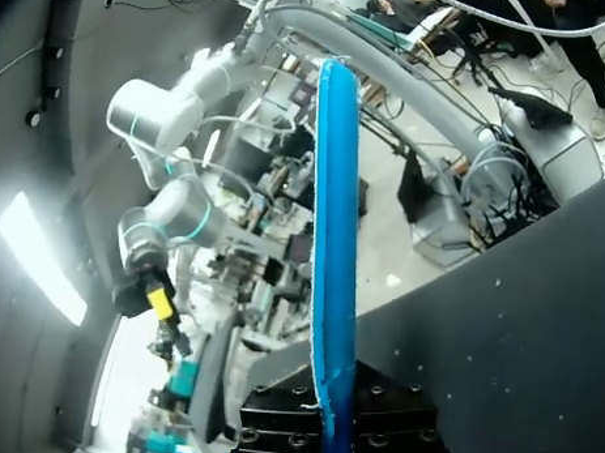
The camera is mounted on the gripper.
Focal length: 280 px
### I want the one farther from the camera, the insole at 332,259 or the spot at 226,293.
spot at 226,293

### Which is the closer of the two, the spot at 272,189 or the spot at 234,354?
spot at 234,354

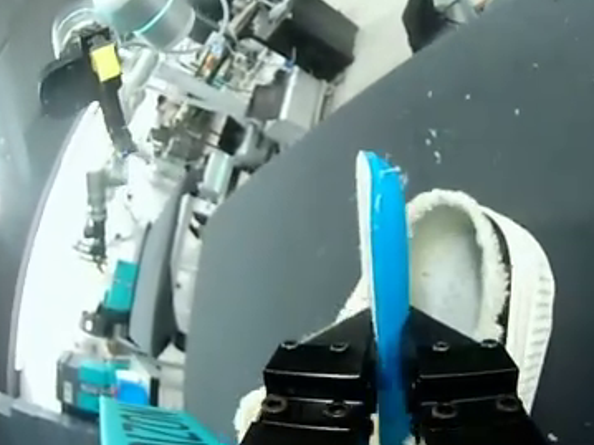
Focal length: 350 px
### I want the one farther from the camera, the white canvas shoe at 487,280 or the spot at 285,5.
spot at 285,5

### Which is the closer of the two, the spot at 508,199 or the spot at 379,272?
spot at 379,272

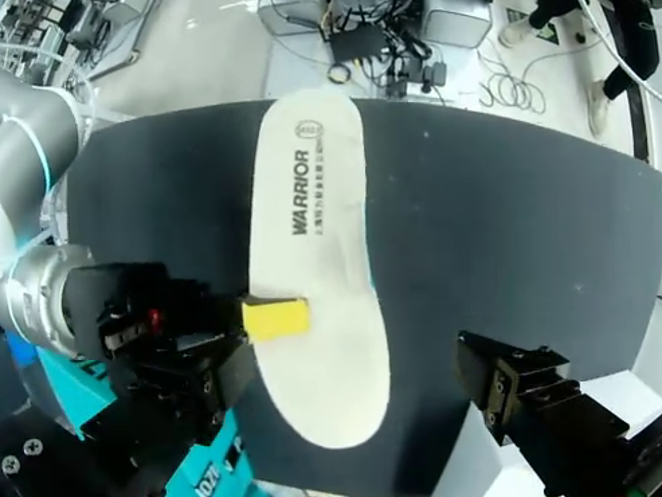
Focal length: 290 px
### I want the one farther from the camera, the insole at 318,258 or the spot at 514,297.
spot at 514,297

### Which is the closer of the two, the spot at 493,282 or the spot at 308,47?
spot at 493,282

